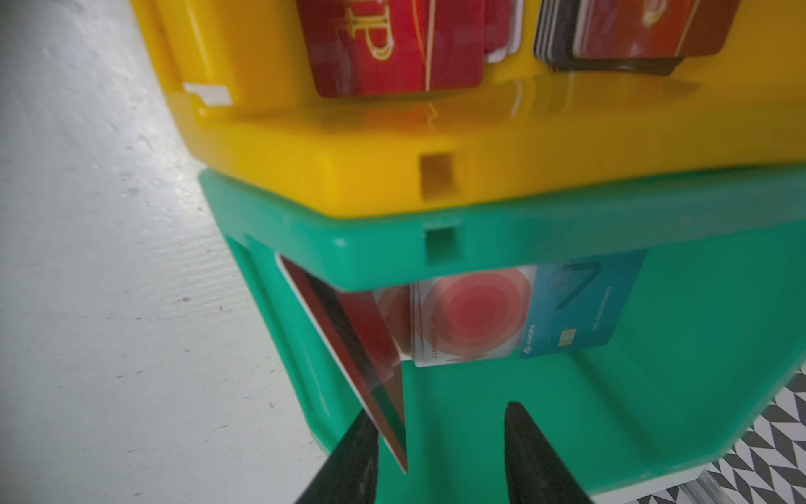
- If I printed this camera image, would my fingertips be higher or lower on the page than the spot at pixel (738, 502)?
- Higher.
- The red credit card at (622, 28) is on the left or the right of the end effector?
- Right.
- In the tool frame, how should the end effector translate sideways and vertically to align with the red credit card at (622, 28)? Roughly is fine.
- 6cm right; 11cm up.
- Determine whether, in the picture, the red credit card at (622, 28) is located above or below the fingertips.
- Above.
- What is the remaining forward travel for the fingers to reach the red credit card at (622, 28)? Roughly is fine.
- Approximately 5cm.
